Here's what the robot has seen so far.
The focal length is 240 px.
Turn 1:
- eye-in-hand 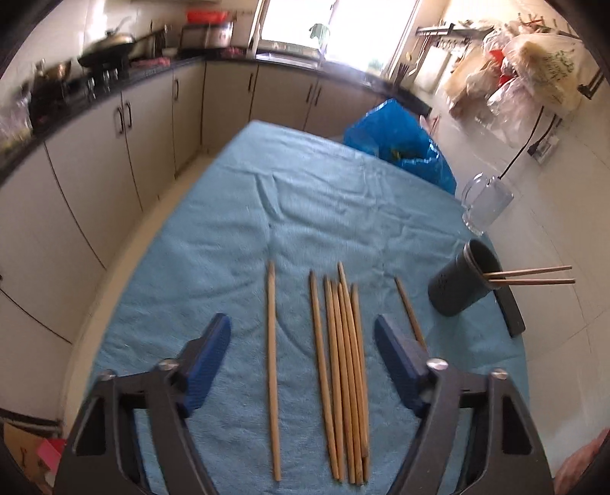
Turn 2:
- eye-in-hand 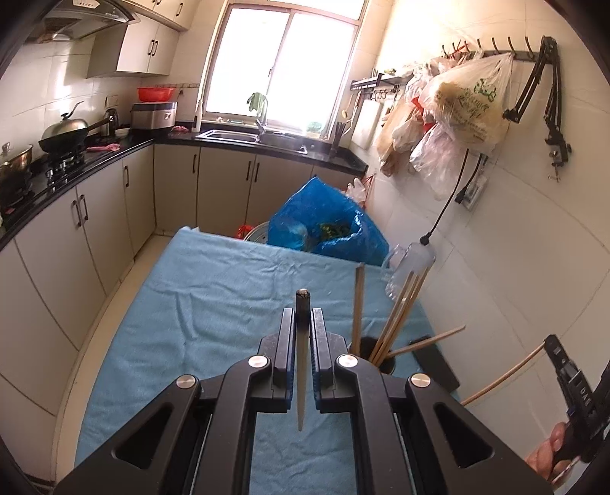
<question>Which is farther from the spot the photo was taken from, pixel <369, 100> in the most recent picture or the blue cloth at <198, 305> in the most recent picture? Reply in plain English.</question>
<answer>From the camera's viewpoint, the farther of pixel <369, 100> in the most recent picture and the blue cloth at <198, 305> in the most recent picture is pixel <369, 100> in the most recent picture.</answer>
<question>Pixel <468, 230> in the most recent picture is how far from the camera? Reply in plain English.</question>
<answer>The camera's distance to pixel <468, 230> in the most recent picture comes out to 58 centimeters.</answer>
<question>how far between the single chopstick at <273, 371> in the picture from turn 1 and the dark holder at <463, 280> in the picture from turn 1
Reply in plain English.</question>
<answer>The segment joining the single chopstick at <273, 371> in the picture from turn 1 and the dark holder at <463, 280> in the picture from turn 1 has a length of 26 centimeters.</answer>
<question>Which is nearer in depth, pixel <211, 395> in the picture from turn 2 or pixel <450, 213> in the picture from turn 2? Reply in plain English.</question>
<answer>Of pixel <450, 213> in the picture from turn 2 and pixel <211, 395> in the picture from turn 2, the one nearer the lens is pixel <211, 395> in the picture from turn 2.</answer>
